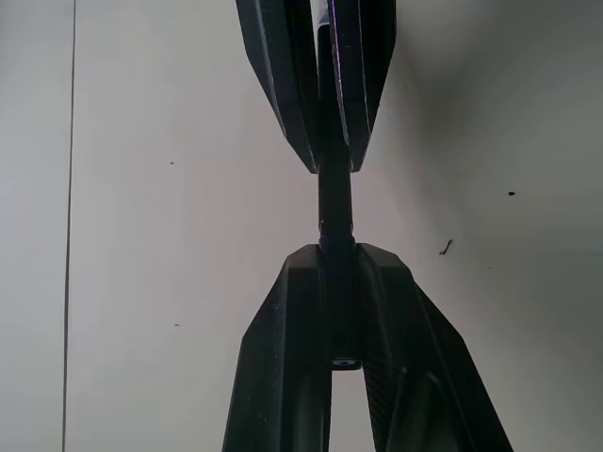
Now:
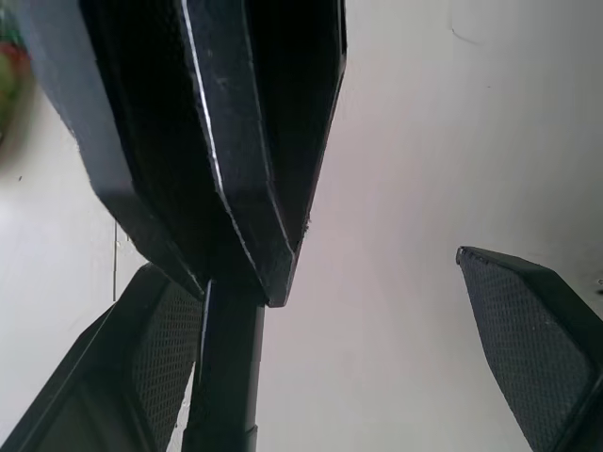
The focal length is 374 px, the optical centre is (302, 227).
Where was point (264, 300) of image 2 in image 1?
on the gripper
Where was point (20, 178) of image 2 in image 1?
out of view
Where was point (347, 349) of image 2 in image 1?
hidden
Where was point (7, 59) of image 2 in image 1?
out of view
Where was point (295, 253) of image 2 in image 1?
on the gripper
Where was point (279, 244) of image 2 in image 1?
on the gripper
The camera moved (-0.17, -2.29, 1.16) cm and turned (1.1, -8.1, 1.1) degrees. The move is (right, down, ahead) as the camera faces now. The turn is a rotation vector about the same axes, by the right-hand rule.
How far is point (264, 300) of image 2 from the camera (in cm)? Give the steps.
In image 1: it moves with the camera, so can't triangulate
Estimated depth ≈ 6.4 cm
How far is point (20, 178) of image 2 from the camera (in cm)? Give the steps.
In image 1: out of view, so can't triangulate
Estimated depth ≈ 28.9 cm
